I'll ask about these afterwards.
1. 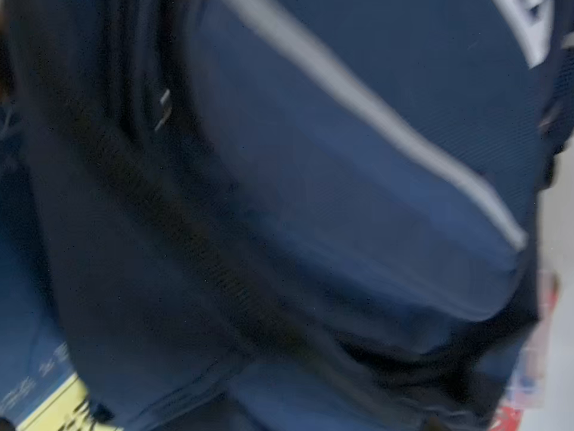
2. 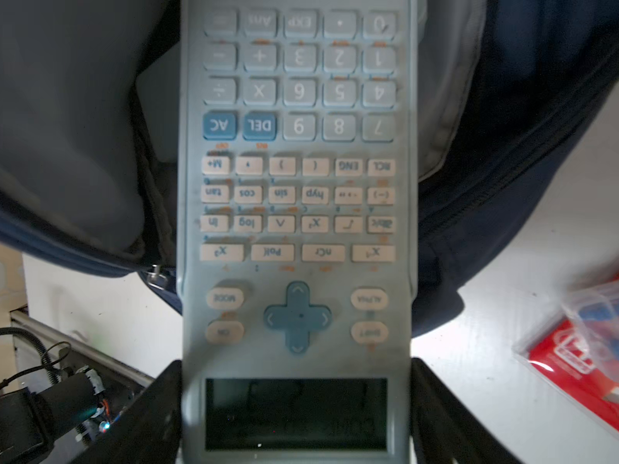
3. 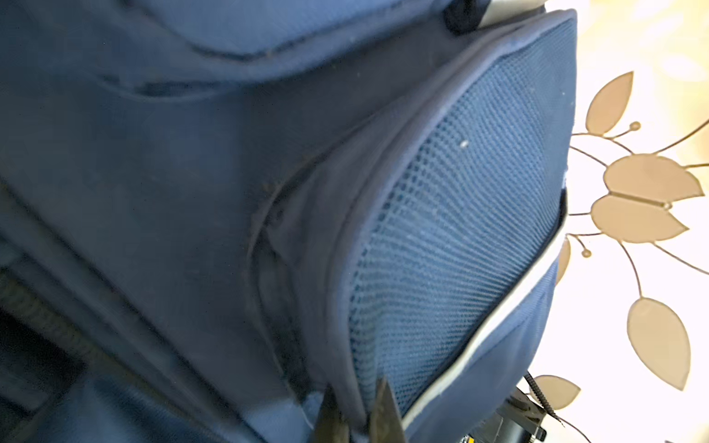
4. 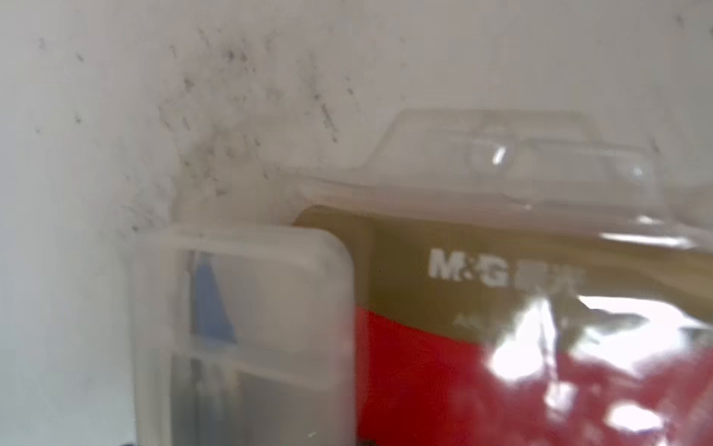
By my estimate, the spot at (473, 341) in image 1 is 24.1 cm from the camera.
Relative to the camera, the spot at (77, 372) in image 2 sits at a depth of 38.0 cm.
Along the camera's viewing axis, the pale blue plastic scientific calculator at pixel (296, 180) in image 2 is 8.3 cm out.
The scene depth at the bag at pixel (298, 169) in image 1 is 14.0 cm.
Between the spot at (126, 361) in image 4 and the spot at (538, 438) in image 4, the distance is 8.3 cm.
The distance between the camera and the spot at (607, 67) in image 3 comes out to 56.1 cm.
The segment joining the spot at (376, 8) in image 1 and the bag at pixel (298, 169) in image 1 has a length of 7.0 cm.
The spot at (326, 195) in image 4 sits 10.2 cm from the camera.
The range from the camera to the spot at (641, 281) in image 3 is 54.3 cm.
